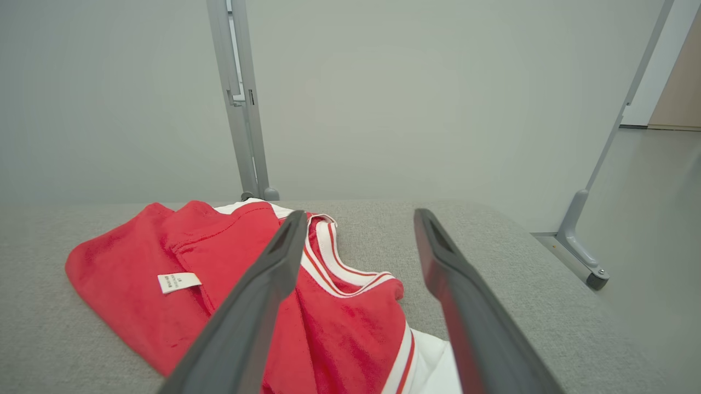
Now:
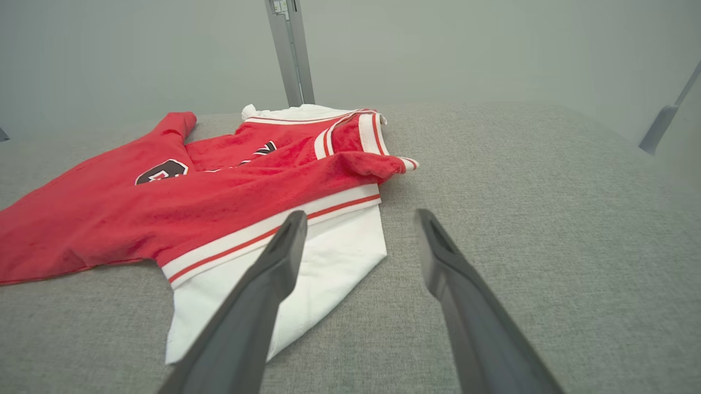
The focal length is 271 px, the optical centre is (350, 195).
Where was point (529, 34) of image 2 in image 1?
[458, 134]
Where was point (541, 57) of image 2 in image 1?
[469, 153]
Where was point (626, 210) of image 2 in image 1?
[527, 332]
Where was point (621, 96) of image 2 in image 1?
[539, 184]
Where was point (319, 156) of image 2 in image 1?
hidden
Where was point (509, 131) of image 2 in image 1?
hidden
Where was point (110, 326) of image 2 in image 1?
out of view
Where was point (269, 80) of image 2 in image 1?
[223, 161]
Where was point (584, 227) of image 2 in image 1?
hidden
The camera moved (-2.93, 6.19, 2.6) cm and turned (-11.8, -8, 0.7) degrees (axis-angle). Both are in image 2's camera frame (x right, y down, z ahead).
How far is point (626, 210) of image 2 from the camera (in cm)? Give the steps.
Match in image 1: (527, 332)
Lens distortion: too large to triangulate
Estimated depth ≈ 21.4 cm
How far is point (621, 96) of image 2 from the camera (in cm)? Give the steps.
Match in image 1: (539, 184)
Lens distortion: too large to triangulate
Estimated depth ≈ 67.3 cm
